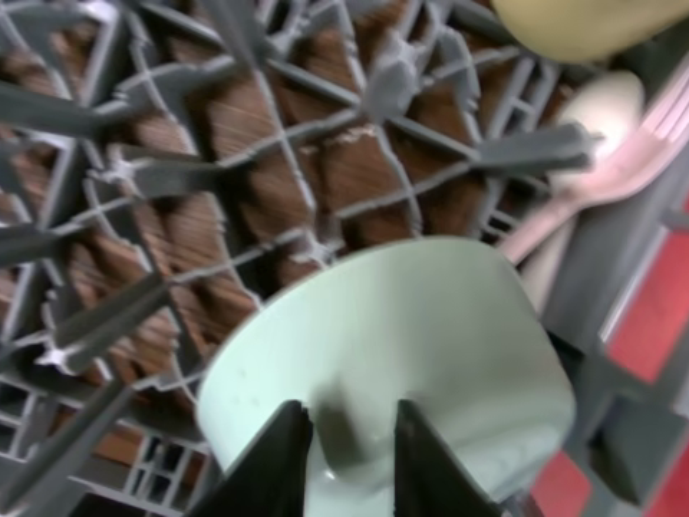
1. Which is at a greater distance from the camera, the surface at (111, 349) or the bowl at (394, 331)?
The surface at (111, 349).
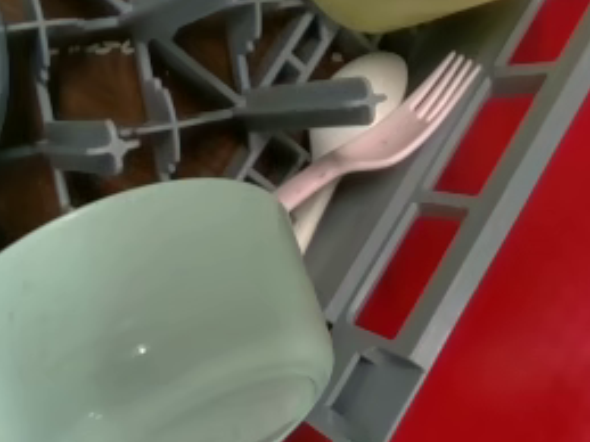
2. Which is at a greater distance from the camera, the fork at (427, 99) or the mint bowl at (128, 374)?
The fork.
